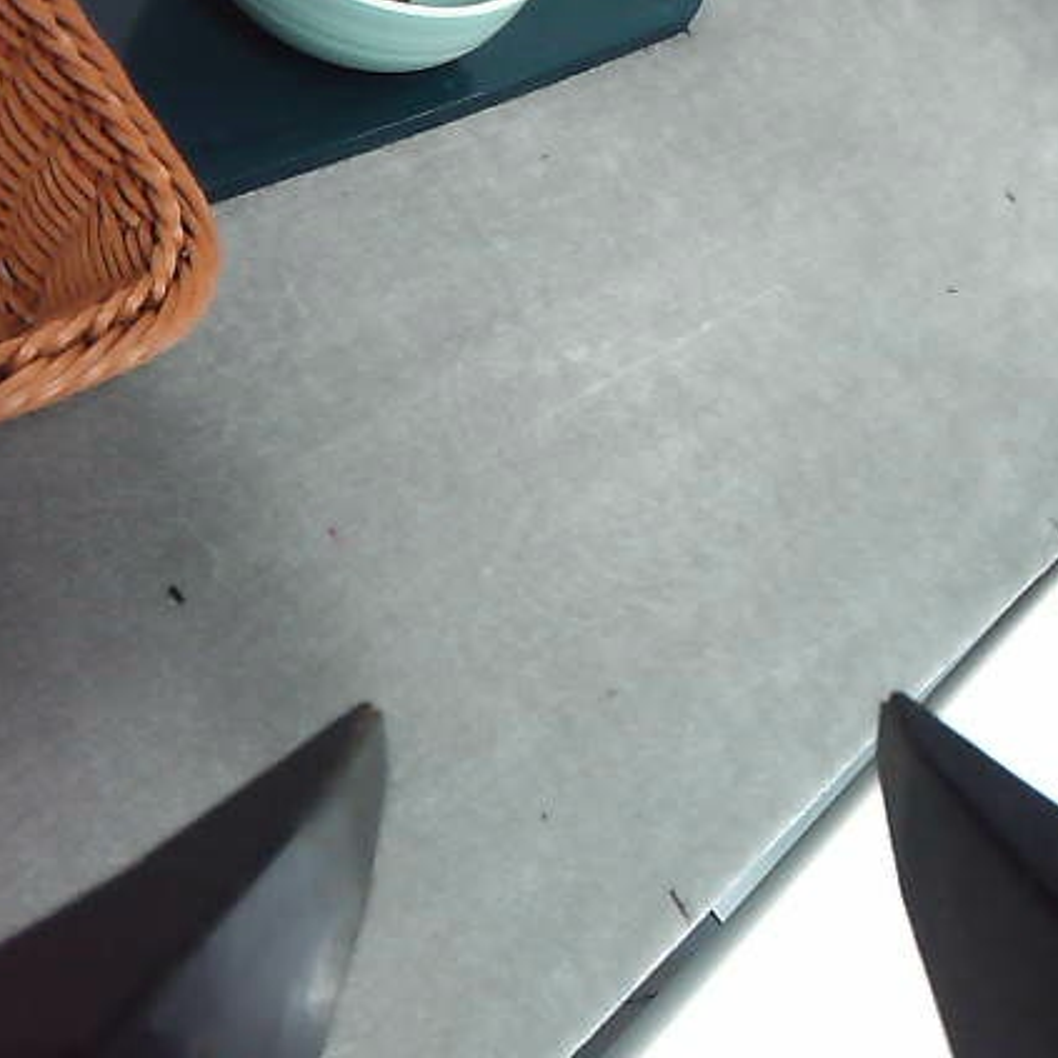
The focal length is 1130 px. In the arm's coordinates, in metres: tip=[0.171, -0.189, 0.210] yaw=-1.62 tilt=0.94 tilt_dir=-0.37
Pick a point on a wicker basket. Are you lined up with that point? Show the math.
Wicker basket: pixel (21, 238)
Going straight down, the gripper lands at: (333, 940)
Offset right in the picture: about -0.103 m
Offset up in the picture: about 0.156 m
Picture right, in the arm's axes = (cos(yaw), sin(yaw)) = (cos(-1.62), sin(-1.62)) = (-0.049, -0.999)
Picture up, in the arm's axes = (-sin(yaw), cos(yaw)) = (0.999, -0.049)
Move = offset right * picture right + offset up * picture up = -0.103 * (-0.049, -0.999) + 0.156 * (0.999, -0.049) = (0.161, 0.095) m
New position = tip + move = (0.171, -0.189) + (0.161, 0.095) = (0.332, -0.094) m
Distance to move = sqrt(0.161^2 + 0.095^2) = 0.187 m
Lined up (within 0.02 m)? 0.187 >= 0.02, so no
